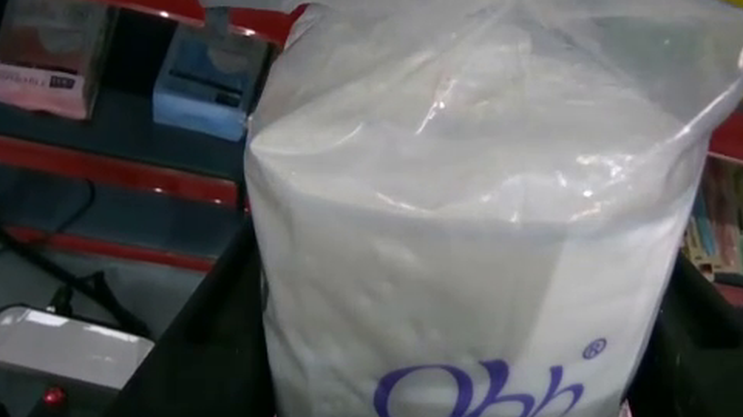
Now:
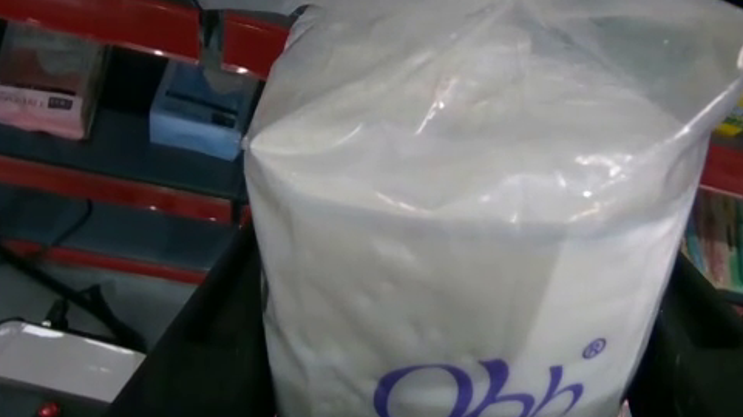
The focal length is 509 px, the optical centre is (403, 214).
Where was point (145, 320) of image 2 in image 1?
[150, 307]
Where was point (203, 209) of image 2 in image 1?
[208, 191]
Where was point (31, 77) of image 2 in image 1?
[33, 56]
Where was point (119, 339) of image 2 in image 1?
[124, 325]
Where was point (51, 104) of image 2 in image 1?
[53, 83]
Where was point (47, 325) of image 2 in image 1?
[51, 310]
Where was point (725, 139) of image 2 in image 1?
out of view
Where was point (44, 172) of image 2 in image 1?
[46, 153]
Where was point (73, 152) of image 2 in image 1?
[76, 132]
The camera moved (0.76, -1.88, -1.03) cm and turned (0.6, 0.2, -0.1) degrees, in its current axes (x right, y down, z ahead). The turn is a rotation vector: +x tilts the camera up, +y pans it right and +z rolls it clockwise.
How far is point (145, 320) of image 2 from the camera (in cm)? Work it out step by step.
In image 1: (150, 307)
Lens distortion: small
With the camera's turn undone = (150, 307) rotated by (-0.6, -0.2, 0.1) degrees = (147, 312)
Shift in y = 312 - 320 = -8 px, too small to triangulate
Depth ≈ 108.1 cm
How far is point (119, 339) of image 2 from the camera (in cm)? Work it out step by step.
In image 1: (124, 325)
Lens distortion: small
With the camera's turn undone = (124, 325) rotated by (-0.6, -0.2, 0.1) degrees = (121, 330)
Shift in y = 330 - 339 = -9 px, too small to triangulate
Depth ≈ 105.2 cm
